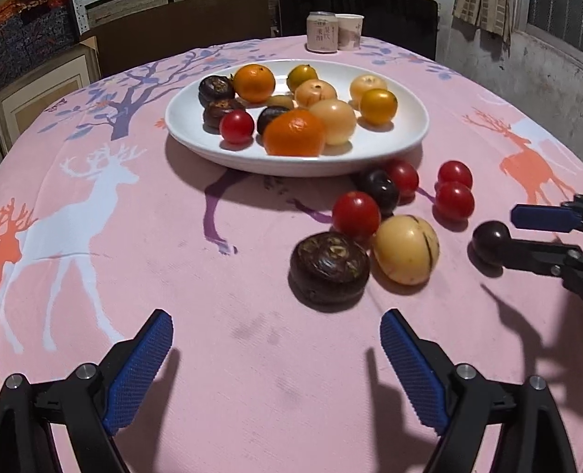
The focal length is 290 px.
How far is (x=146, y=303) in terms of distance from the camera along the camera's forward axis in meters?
0.143

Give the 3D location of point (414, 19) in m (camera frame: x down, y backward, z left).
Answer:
(-1.255, -1.185, -0.735)

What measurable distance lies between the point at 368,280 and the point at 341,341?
1.59 inches

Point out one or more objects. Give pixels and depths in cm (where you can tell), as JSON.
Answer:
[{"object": "dark chair", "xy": [359, 11]}, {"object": "dark brown round fruit", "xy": [330, 267], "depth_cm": 14.0}, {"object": "striped yellow melon", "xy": [406, 248], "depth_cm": 13.9}, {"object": "can", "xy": [322, 32], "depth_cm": 46.6}, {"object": "white plate", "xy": [412, 129]}]

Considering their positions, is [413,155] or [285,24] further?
[285,24]

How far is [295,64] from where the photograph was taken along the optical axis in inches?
13.24

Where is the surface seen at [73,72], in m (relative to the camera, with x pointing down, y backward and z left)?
(-0.745, -0.836, 0.965)

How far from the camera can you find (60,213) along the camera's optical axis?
0.189 metres

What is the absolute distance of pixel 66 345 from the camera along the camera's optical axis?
0.118 meters

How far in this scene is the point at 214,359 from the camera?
4.97 inches

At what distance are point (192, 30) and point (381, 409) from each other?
4.746 feet

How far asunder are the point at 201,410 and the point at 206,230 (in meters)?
0.112

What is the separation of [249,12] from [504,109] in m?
1.216

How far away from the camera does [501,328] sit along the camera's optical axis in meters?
0.133

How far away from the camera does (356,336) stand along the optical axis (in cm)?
13.7

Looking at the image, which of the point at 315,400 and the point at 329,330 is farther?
the point at 329,330

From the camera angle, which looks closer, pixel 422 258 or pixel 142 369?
pixel 142 369

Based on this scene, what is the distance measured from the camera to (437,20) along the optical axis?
3.967ft
